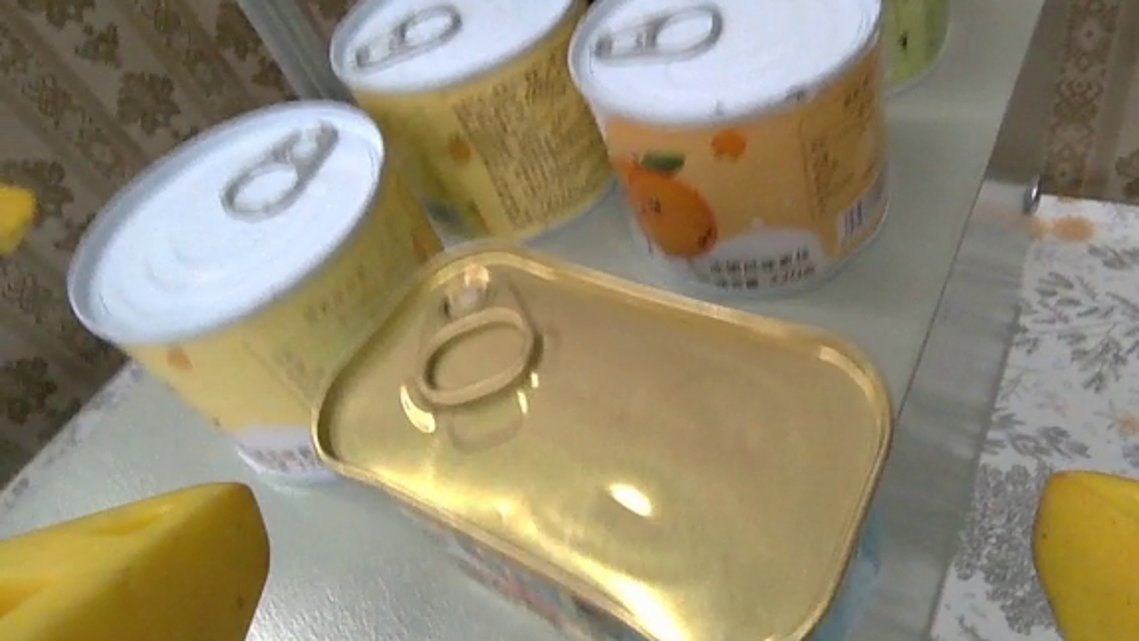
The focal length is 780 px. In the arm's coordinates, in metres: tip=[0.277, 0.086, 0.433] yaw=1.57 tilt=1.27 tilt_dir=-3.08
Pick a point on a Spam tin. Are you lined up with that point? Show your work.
Spam tin: at (649, 463)
Spot straight below the gripper: (685, 587)
Gap right in the image ~ -0.005 m
Gap up in the image ~ 0.020 m
Image right, in the arm's axes = (cos(yaw), sin(yaw)) = (cos(1.57), sin(1.57)) = (0.001, 1.000)
Image up, in the arm's axes = (-sin(yaw), cos(yaw)) = (-1.000, 0.001)
Move = gap right * image right + gap up * image up = -0.005 * (0.001, 1.000) + 0.020 * (-1.000, 0.001) = (-0.020, -0.005) m
New position = tip + move = (0.277, 0.086) + (-0.020, -0.005) = (0.257, 0.081) m
Length of the move = sqrt((-0.020)**2 + (-0.005)**2) = 0.021 m
Lined up (within 0.02 m)? 0.021 >= 0.02, so no
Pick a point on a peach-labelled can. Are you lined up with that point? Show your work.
Peach-labelled can: at (725, 66)
Spot straight below the gripper: (685, 587)
Gap right in the image ~ 0.018 m
Gap up in the image ~ 0.107 m
Image right, in the arm's axes = (cos(yaw), sin(yaw)) = (cos(1.57), sin(1.57)) = (0.001, 1.000)
Image up, in the arm's axes = (-sin(yaw), cos(yaw)) = (-1.000, 0.001)
Move = gap right * image right + gap up * image up = 0.018 * (0.001, 1.000) + 0.107 * (-1.000, 0.001) = (-0.107, 0.018) m
New position = tip + move = (0.277, 0.086) + (-0.107, 0.018) = (0.170, 0.104) m
Length of the move = sqrt((-0.107)**2 + 0.018**2) = 0.109 m
Lined up (within 0.02 m)? 0.109 >= 0.02, so no
